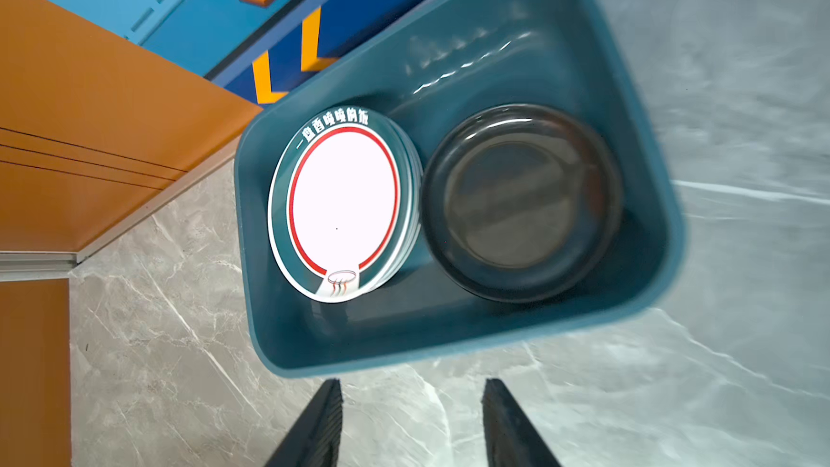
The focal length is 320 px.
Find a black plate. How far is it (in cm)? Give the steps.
Location: (521, 184)
Edges: (421, 203), (621, 203)
Span in the image = 621 − 421 = 200 px
Real span ≈ 15.1 cm
Depth = focal length × real span ÷ span in the image = 320 × 15.1 ÷ 200 = 24.2 cm
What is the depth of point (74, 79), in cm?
34.2
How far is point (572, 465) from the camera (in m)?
0.247
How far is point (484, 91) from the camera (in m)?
0.305
